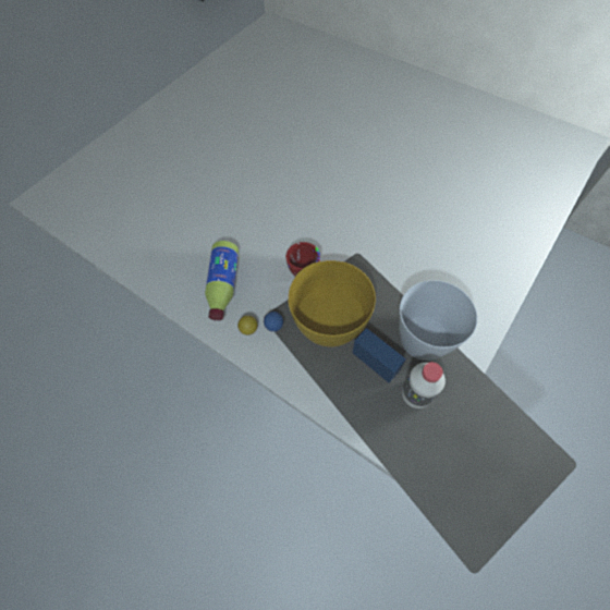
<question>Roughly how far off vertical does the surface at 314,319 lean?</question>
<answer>Approx. 90 deg</answer>
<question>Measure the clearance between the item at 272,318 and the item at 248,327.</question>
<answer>Approx. 1.1 cm</answer>
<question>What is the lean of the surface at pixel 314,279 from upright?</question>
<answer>Approx. 11 deg</answer>
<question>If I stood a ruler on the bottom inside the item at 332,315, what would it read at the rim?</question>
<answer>Approx. 7.5 cm</answer>
